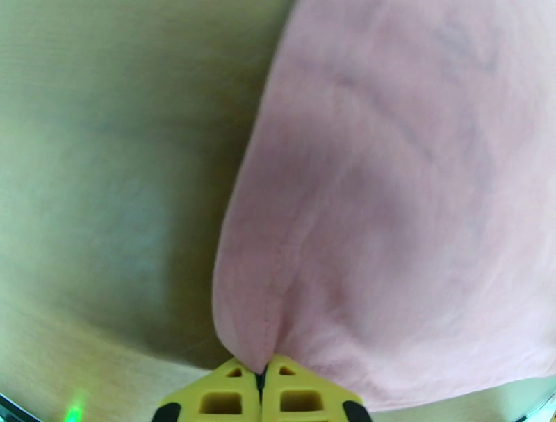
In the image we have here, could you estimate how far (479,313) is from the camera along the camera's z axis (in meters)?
0.090

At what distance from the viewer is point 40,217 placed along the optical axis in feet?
0.227

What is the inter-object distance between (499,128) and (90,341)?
16.0 centimetres

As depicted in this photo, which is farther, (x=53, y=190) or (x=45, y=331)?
(x=45, y=331)

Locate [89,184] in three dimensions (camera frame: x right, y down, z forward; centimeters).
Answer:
(-4.7, -0.9, 6.7)

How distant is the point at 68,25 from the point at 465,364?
0.202m

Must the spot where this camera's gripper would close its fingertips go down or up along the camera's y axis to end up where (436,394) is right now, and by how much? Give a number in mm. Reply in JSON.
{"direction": "down", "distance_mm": 43}

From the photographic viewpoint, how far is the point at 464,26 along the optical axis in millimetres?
53

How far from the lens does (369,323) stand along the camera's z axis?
0.278ft

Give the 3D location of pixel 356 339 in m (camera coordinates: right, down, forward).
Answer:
(0.030, 0.039, 0.086)

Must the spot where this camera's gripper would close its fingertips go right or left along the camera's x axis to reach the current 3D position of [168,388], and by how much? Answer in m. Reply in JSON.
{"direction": "left", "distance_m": 0.041}

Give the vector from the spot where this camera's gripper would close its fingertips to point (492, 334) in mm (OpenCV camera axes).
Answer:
(107, 7, 7)

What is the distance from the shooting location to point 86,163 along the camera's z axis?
65 mm

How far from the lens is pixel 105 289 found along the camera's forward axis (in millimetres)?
79

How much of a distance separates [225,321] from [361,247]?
0.044 metres

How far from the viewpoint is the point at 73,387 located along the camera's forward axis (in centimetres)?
10.2

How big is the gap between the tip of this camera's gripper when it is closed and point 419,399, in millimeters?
88

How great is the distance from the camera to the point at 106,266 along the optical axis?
76mm

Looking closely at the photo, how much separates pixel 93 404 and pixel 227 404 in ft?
0.321

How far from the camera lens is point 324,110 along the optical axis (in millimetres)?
64

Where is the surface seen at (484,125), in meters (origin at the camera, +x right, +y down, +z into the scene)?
(0.066, -0.028, 0.064)

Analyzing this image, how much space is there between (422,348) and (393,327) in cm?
2.3

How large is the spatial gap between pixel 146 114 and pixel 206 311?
57 millimetres

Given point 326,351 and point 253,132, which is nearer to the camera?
point 253,132
